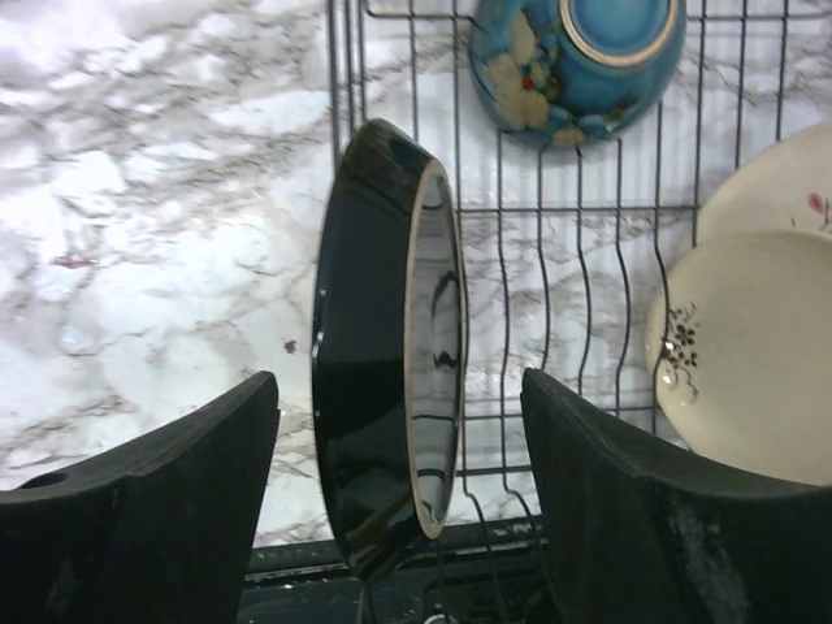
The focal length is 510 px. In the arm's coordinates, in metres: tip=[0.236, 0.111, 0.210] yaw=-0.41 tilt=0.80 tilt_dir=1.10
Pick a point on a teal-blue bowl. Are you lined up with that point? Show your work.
Teal-blue bowl: pixel (579, 59)
Going straight down, the gripper lands at: (393, 323)
Gap right in the picture ≈ 0.091 m
Gap up in the picture ≈ 0.136 m
Picture right, in the arm's axes = (cos(yaw), sin(yaw)) = (cos(-0.41), sin(-0.41)) = (0.917, -0.399)
Picture up, in the arm's axes = (-sin(yaw), cos(yaw)) = (0.399, 0.917)
Move = gap right × picture right + gap up × picture up = 0.091 × (0.917, -0.399) + 0.136 × (0.399, 0.917) = (0.138, 0.088) m
New position = tip + move = (0.236, 0.111) + (0.138, 0.088) = (0.374, 0.199) m
Length of the move = √(0.138² + 0.088²) = 0.164 m
Lined up (within 0.02 m)? 0.164 ≥ 0.02, so no
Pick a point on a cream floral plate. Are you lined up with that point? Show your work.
Cream floral plate: pixel (754, 364)
Going straight down, the gripper lands at: (393, 323)
Gap right in the picture ≈ 0.210 m
Gap up in the picture ≈ -0.023 m
Picture right, in the arm's axes = (cos(yaw), sin(yaw)) = (cos(-0.41), sin(-0.41)) = (0.917, -0.399)
Picture up, in the arm's axes = (-sin(yaw), cos(yaw)) = (0.399, 0.917)
Move = gap right × picture right + gap up × picture up = 0.210 × (0.917, -0.399) + (-0.023) × (0.399, 0.917) = (0.183, -0.105) m
New position = tip + move = (0.236, 0.111) + (0.183, -0.105) = (0.419, 0.006) m
Length of the move = √(0.183² + (-0.105)²) = 0.211 m
Lined up (within 0.02 m)? 0.211 ≥ 0.02, so no
